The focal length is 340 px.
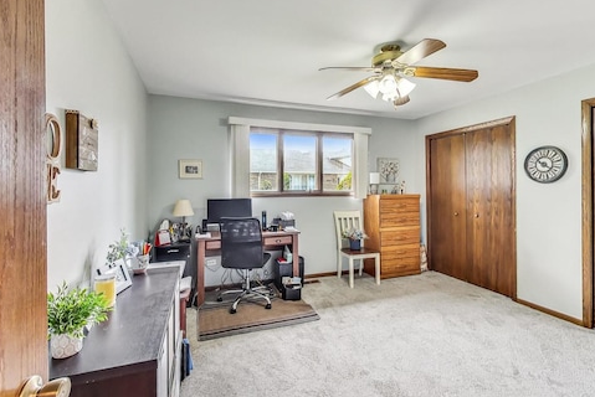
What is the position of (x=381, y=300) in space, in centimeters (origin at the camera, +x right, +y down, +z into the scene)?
(101, 121, 381)

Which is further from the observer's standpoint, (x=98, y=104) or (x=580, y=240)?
(x=580, y=240)

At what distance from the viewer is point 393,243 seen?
185 inches

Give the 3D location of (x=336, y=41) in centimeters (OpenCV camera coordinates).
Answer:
(31, -121, 265)

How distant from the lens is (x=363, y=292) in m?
4.16

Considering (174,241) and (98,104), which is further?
(174,241)

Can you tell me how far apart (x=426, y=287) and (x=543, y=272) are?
4.50 feet

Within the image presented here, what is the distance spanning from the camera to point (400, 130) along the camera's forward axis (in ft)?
17.5

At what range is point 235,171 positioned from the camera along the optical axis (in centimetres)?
440

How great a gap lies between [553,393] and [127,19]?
3768 millimetres

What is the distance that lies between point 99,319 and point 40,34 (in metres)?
0.98

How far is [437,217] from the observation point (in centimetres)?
496

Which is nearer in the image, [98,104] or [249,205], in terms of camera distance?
[98,104]

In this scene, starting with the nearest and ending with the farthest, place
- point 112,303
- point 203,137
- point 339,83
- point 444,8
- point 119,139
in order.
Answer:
point 112,303, point 444,8, point 119,139, point 339,83, point 203,137

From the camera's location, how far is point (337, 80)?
3543mm

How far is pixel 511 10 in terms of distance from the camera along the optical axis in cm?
212

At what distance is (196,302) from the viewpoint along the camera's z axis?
3886 mm

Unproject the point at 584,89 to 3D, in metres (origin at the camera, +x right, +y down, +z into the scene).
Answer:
(2.68, -1.01, 2.93)

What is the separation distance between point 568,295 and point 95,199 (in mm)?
4062

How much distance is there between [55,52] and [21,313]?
4.17 feet

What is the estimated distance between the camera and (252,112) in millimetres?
4576

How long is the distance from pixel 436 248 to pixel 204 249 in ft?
11.1

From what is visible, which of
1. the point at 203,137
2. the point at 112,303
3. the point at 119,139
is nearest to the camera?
the point at 112,303
